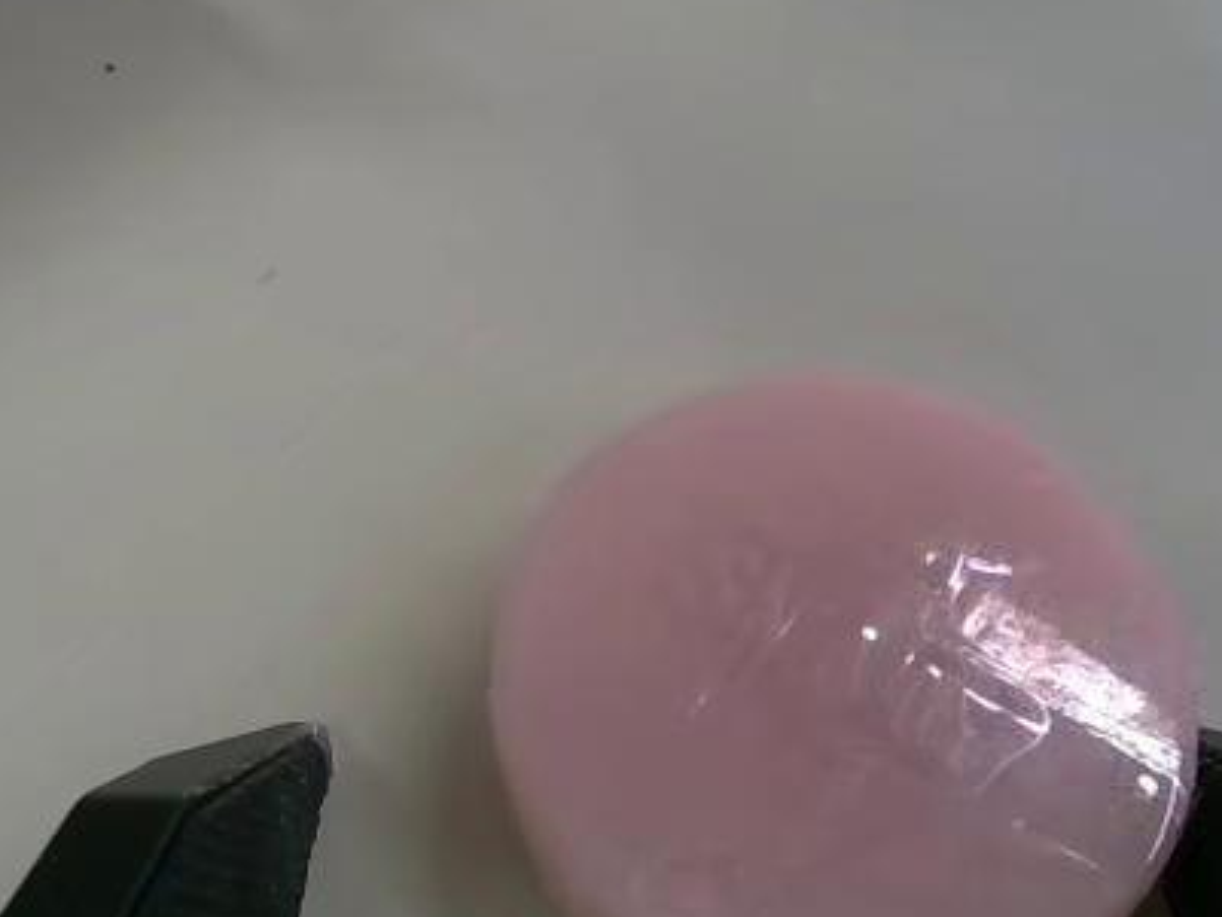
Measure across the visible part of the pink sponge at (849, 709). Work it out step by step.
Actual size: about 5.0 cm
Edge pixels: (492, 709), (1193, 709)
Apparent size = 1193 - 492 = 701 px
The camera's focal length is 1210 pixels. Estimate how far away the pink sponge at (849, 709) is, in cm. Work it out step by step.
Distance = focal length * actual size / apparent size = 1210 * 5.0 / 701 = 8.6 cm
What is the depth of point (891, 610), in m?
0.084
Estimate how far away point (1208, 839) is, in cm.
8.4
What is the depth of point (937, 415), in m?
0.093
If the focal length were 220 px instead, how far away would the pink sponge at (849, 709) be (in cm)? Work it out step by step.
Distance = focal length * actual size / apparent size = 220 * 5.0 / 701 = 1.6 cm
